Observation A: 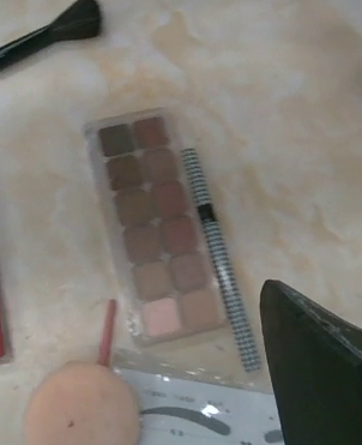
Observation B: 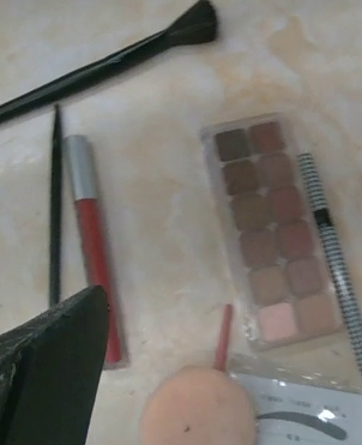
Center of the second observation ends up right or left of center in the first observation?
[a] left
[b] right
a
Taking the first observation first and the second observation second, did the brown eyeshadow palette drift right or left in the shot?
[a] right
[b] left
a
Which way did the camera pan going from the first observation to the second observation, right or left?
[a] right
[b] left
b
